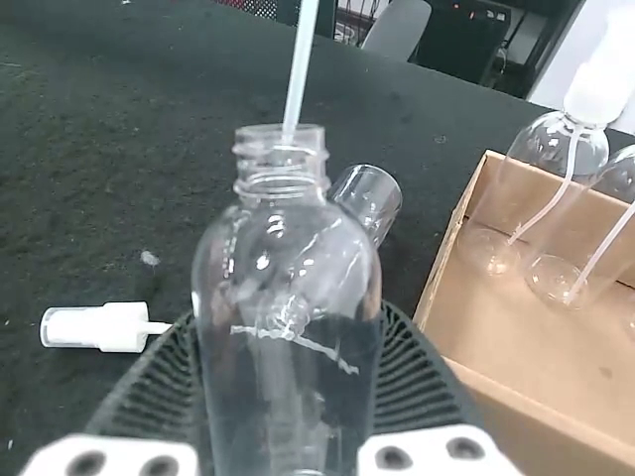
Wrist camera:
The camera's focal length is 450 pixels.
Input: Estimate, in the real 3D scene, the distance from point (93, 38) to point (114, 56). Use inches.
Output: Estimated: 1.4in.
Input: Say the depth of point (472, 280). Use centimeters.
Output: Around 28.5cm.
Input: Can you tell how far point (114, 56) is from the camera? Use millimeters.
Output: About 393mm from the camera.
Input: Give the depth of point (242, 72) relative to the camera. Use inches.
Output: 15.8in.
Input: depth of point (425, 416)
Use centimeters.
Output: 10.5cm, roughly.
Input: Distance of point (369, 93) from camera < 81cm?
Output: yep
